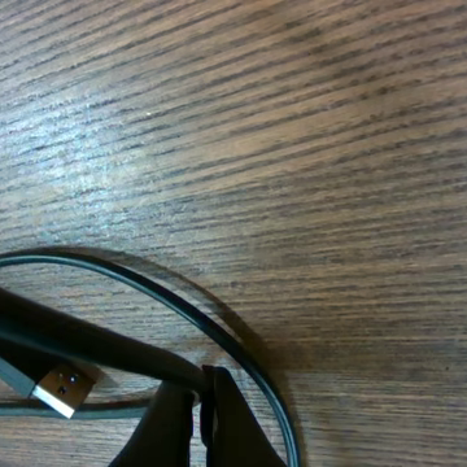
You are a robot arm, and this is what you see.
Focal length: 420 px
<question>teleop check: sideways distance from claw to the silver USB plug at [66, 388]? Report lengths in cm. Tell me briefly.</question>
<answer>Roughly 4 cm to the left.</answer>
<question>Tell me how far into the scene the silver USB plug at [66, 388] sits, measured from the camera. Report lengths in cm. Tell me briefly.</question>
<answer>It's 11 cm away.</answer>
